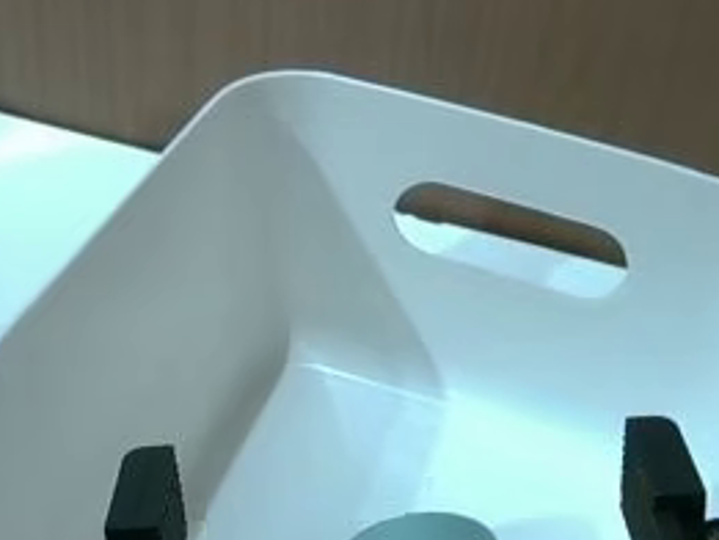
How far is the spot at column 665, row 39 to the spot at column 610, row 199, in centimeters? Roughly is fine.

10 centimeters

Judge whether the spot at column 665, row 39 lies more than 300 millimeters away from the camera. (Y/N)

Y

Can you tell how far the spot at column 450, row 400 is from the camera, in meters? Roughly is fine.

0.40 meters

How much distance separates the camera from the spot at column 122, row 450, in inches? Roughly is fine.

13 inches

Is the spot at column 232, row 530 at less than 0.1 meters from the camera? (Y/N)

N

